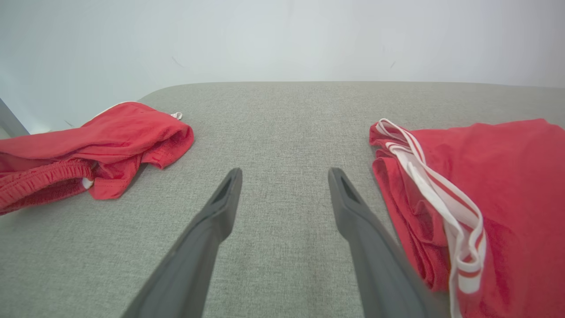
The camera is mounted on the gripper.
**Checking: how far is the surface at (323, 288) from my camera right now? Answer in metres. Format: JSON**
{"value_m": 0.151}

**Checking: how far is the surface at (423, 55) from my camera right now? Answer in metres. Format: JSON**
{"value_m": 0.542}

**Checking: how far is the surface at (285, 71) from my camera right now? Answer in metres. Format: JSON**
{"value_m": 0.579}

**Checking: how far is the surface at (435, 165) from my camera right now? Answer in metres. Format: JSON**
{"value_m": 0.184}

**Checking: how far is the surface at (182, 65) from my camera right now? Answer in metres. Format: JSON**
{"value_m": 0.574}

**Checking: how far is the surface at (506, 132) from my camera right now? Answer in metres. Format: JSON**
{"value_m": 0.200}

